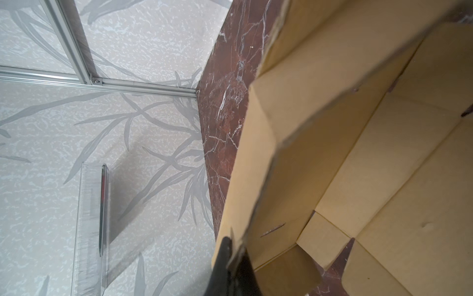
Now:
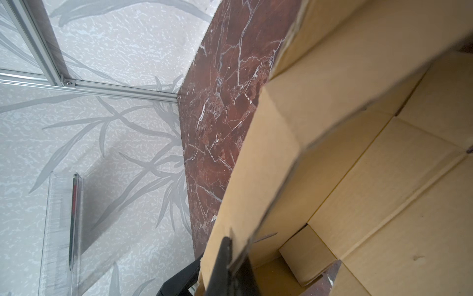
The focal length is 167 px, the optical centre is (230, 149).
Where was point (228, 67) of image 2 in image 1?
[251, 47]
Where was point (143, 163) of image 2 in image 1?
[165, 157]
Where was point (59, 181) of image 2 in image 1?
[89, 171]
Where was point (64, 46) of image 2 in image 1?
[92, 43]
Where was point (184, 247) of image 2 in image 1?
[206, 241]
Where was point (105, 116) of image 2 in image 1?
[129, 112]
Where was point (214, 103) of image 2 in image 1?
[236, 88]
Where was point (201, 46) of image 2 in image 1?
[220, 33]
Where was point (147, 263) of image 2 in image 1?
[170, 255]
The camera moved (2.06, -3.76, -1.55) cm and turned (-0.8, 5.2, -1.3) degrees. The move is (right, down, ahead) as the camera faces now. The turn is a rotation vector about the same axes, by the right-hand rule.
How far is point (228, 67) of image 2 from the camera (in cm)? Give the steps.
Same point in image 1: (251, 47)
Lens distortion: small, but non-square pixels can throw off triangulation
Depth by eye ≈ 37.4 cm
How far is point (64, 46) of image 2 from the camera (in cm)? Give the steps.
Same point in image 1: (92, 43)
Lens distortion: small, but non-square pixels can throw off triangulation
Depth by eye ≈ 47.1 cm
